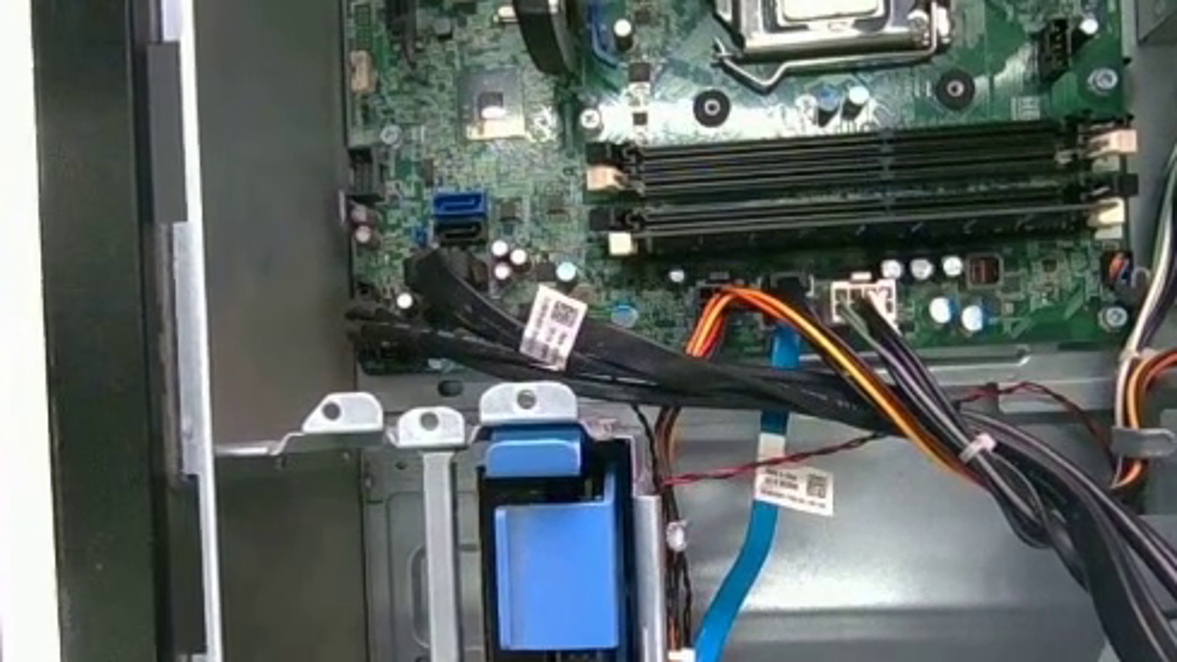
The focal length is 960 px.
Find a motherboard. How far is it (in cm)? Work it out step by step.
Pixel: (742, 54)
Edge pixels: (347, 92), (1125, 92)
Apparent size = 1125 - 347 = 778 px
Physical size ≈ 24.5 cm
Distance from the camera = focal length · physical size / apparent size = 960 · 24.5 / 778 = 30.2 cm
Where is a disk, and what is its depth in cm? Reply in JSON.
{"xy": [554, 571], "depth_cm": 17.1}
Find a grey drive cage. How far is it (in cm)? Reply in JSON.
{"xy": [446, 631], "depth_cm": 17.6}
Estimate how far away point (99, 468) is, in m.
0.16
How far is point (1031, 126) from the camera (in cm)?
28.7
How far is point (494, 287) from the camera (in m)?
0.31
